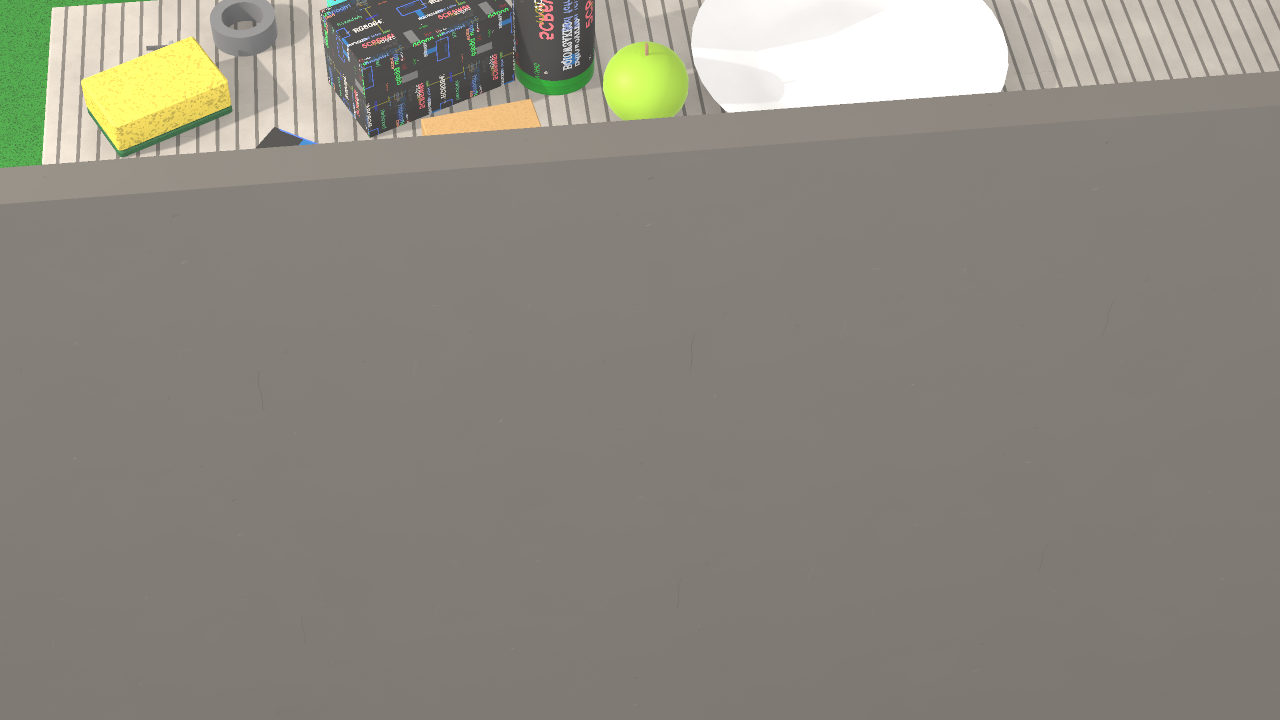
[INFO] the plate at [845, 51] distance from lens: 1.7 m.
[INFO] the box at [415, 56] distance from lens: 1.6 m.
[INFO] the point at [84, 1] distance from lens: 3.1 m.
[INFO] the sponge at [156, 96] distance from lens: 1.6 m.
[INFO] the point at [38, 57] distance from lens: 3.1 m.
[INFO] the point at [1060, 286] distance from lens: 1.0 m.
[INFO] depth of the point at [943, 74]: 1.7 m.
